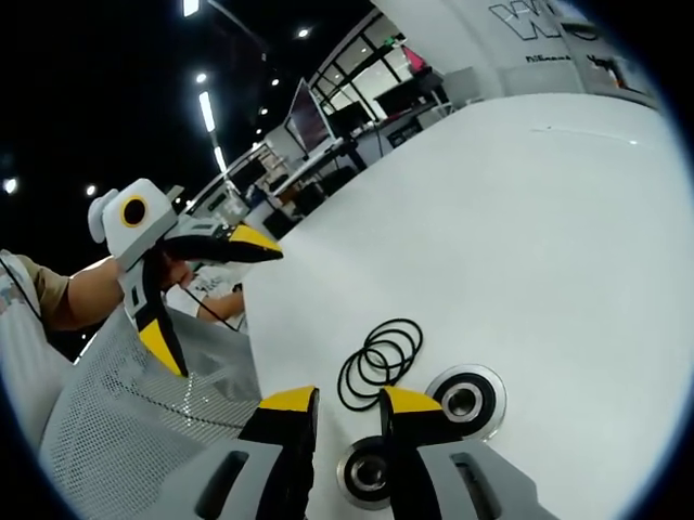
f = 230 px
Q1. Does the surface at (344, 310) or the surface at (414, 368) sit farther from the camera?
A1. the surface at (344, 310)

Q2. At what distance from the camera does the surface at (414, 128) appear, in mm?
A2. roughly 1748 mm

Q3. Give me the depth of the surface at (288, 125). In mm, please.
A3. roughly 3813 mm

Q4. What's the distance to the surface at (377, 263) from the camera position, in mm?
A4. roughly 239 mm

